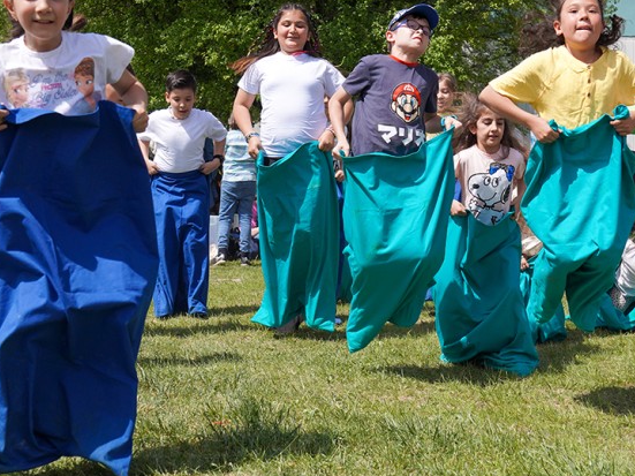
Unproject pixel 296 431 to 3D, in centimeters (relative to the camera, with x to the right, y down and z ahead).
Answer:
(-9, 86, 541)

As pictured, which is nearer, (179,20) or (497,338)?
(497,338)

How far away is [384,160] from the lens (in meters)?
6.94

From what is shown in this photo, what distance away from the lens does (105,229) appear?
16.0 feet

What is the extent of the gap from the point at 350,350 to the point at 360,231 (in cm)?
77

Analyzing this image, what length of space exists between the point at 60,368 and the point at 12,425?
290 millimetres

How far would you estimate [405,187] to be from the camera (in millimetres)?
6847

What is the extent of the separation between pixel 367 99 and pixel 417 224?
1351mm

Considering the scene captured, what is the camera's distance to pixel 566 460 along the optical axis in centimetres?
466

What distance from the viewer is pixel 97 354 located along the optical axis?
4767 mm

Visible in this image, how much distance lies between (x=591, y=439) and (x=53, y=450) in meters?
2.28

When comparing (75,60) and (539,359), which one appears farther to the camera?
(539,359)

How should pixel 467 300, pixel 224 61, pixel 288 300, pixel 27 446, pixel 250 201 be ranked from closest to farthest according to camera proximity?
pixel 27 446, pixel 467 300, pixel 288 300, pixel 250 201, pixel 224 61

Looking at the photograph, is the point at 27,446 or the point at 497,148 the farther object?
the point at 497,148

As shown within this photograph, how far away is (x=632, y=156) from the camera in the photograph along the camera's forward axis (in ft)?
20.1

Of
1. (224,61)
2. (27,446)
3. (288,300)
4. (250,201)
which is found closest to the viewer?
(27,446)

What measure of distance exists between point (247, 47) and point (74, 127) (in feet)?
61.5

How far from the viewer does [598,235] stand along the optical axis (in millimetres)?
5783

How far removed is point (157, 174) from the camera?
35.1 feet

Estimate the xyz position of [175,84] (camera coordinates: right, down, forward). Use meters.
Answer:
(-1.27, -1.38, 10.81)

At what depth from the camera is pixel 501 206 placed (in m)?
6.81

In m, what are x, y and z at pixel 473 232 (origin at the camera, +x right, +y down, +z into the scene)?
(0.89, -0.03, 6.81)

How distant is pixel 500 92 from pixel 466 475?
234 centimetres
